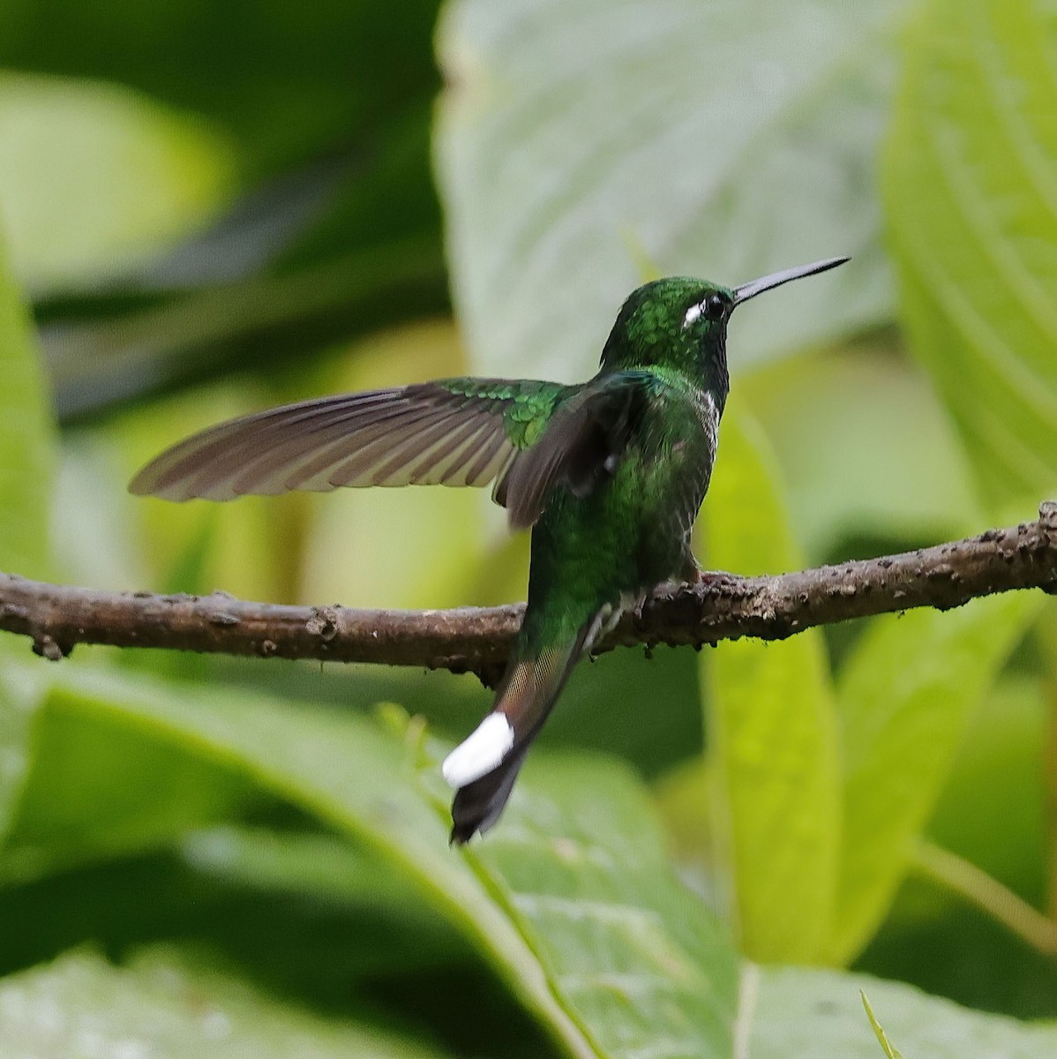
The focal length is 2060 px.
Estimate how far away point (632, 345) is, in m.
0.293
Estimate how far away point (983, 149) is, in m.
0.348
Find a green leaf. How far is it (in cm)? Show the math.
Location: (769, 727)
Endpoints: (735, 414), (790, 960)
Apparent size = sqrt((790 - 735)^2 + (960 - 414)^2) = 549 px
Physical size: about 8.9 cm
Depth = focal length * physical size / apparent size = 2060 * 8.9 / 549 = 33.4 cm
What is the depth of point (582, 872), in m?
0.315
